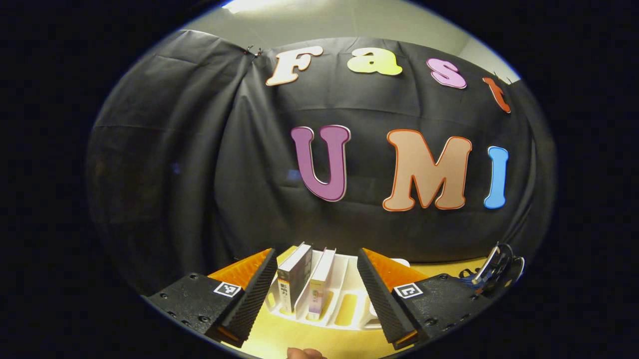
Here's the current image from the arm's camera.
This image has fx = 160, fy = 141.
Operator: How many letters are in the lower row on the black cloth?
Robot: There are three letters in the lower row.
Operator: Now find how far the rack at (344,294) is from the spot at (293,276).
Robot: roughly 10.2 in
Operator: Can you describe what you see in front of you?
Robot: Your two gripper jaws, black with orange parts, reach in over a light-coloured table where books stand in a white holder. Behind them hangs a black cloth decorated with colourful letters that spell "Fast UMI".
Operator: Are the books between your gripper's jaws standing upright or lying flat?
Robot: The books are standing upright.
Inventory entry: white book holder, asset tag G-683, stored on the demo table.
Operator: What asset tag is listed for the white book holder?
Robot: The asset tag listed for the white book holder is G-683.
